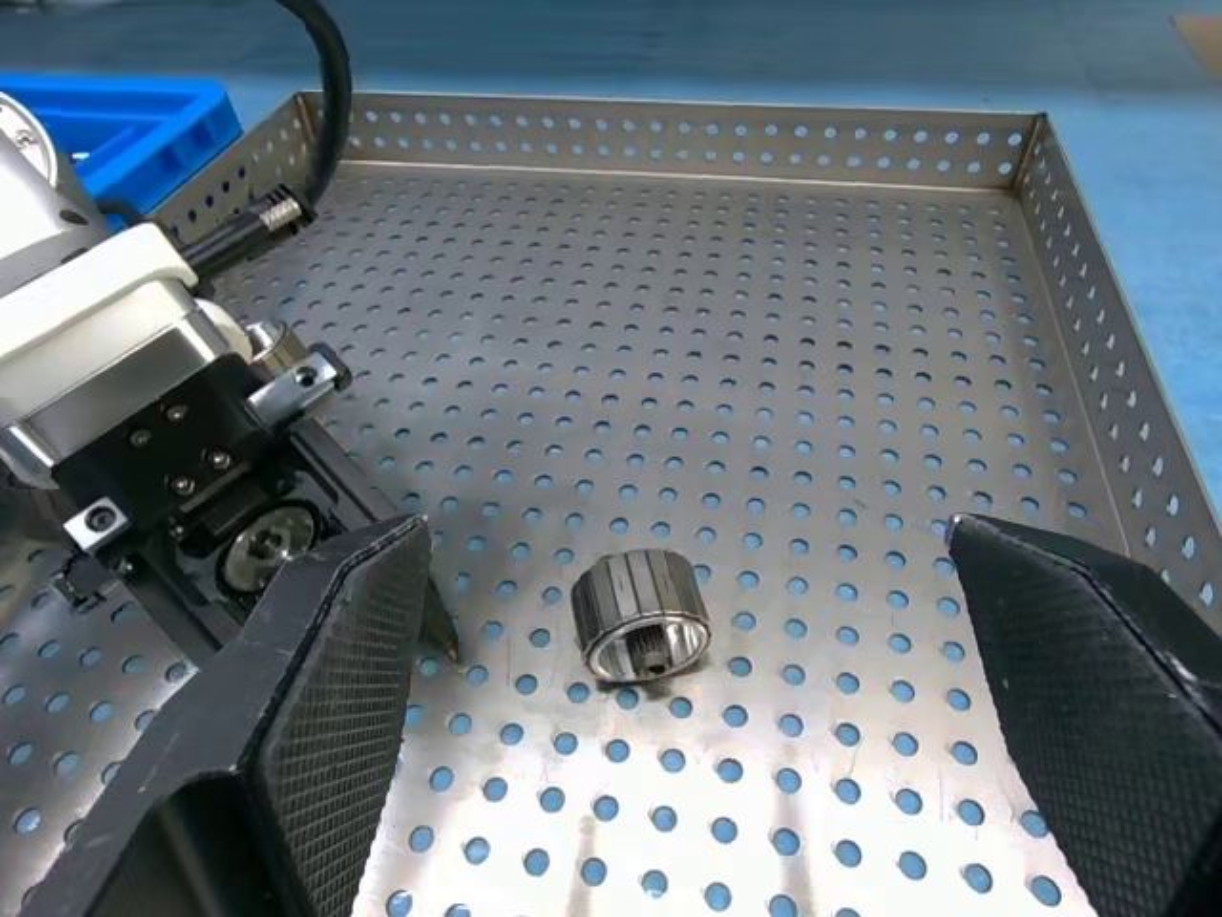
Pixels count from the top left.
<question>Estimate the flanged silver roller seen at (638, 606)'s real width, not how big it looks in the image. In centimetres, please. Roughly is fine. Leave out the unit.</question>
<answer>3</answer>
